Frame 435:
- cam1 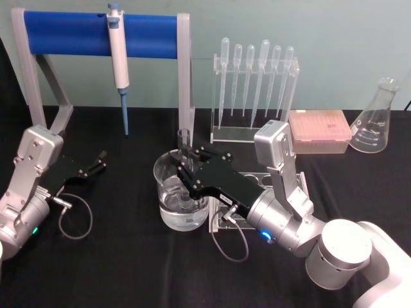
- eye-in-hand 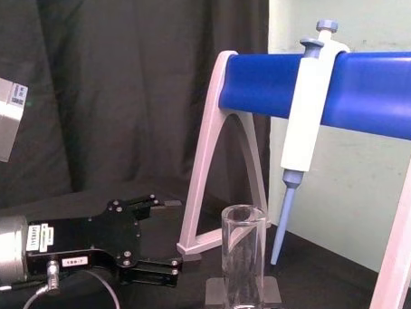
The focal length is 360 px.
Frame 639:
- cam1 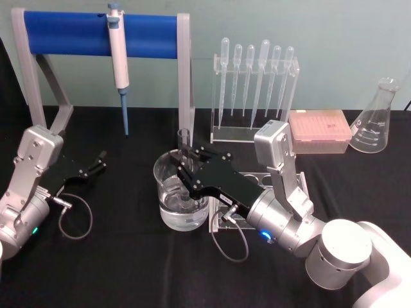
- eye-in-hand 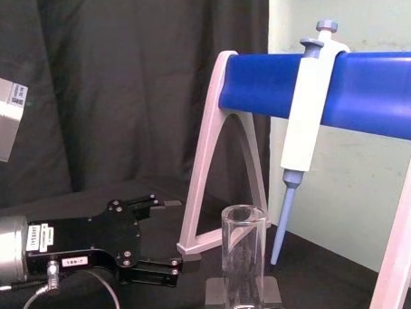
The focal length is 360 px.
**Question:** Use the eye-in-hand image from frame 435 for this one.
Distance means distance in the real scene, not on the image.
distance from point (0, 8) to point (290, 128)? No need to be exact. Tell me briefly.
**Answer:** Approximately 53 cm.

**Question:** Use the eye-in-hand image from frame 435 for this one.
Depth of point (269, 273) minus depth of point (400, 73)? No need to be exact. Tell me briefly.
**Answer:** 17 cm.

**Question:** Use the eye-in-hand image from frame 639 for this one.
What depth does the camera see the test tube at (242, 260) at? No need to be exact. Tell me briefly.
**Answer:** Approximately 14 cm.

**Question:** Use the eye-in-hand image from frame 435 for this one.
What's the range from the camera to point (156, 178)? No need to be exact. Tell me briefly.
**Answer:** 83 cm from the camera.

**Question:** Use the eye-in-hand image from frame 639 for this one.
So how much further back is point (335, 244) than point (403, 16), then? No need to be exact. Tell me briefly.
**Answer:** Something like 24 cm.

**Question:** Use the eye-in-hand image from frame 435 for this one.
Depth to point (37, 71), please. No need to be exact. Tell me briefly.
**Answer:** It's 65 cm away.

